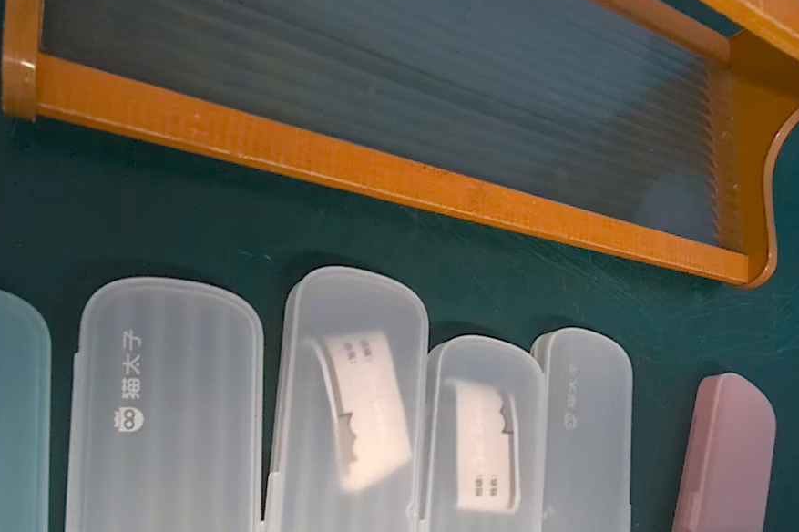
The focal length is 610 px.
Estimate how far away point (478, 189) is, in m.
0.334
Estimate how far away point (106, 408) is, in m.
0.236
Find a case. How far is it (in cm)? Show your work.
Pixel: (343, 493)
Edge pixels: (266, 518), (415, 526)
Size in pixels = sqrt((415 - 266)^2 + (526 - 518)^2) = 149 px
True size ≈ 7.3 cm
Distance = focal length * true size / size in pixels = 610 * 7.3 / 149 = 29.9 cm
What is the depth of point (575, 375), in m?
0.364
